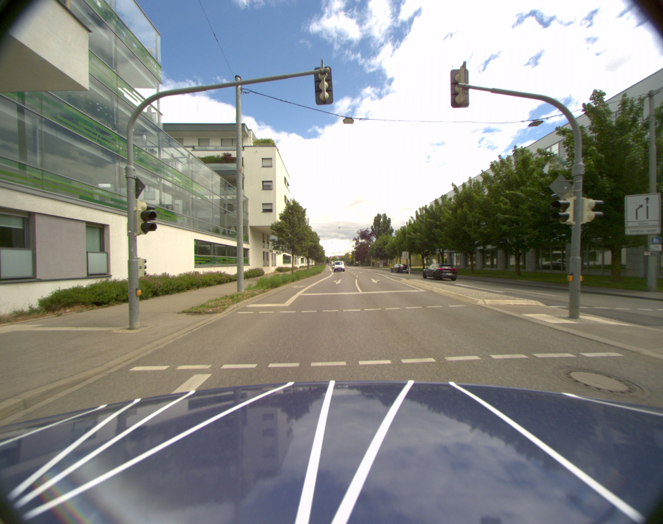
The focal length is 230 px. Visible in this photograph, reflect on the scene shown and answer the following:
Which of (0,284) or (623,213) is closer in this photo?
(0,284)

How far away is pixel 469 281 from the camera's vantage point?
2003cm

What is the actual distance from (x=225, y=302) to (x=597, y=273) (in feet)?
104

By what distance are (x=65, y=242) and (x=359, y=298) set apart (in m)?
11.7

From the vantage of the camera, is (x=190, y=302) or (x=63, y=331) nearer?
(x=63, y=331)

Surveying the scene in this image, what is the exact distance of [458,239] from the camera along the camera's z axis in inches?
1148

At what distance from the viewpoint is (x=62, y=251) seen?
868cm

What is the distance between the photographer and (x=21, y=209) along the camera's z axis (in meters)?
7.49

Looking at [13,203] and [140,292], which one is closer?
[13,203]

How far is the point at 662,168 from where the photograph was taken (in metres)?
12.4

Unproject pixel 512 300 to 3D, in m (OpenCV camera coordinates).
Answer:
(6.50, 1.30, 8.44)

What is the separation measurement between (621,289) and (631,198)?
4.85m

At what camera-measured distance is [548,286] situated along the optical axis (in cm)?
1499

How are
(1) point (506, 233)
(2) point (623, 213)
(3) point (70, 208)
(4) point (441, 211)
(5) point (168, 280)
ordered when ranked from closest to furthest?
(3) point (70, 208) < (5) point (168, 280) < (2) point (623, 213) < (1) point (506, 233) < (4) point (441, 211)

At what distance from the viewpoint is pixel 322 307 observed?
900 cm

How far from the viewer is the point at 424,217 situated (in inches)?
1746

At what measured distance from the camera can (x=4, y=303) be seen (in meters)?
7.09

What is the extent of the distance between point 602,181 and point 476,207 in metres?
13.8

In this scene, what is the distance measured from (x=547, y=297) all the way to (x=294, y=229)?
17.9 m

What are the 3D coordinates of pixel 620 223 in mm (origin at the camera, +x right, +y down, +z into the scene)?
(16396, -2347, 13254)

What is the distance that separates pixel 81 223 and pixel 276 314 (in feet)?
29.1

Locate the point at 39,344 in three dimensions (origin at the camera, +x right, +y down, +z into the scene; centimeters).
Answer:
(-630, 170, 499)

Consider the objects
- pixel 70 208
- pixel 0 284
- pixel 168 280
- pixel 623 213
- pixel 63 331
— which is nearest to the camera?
pixel 63 331
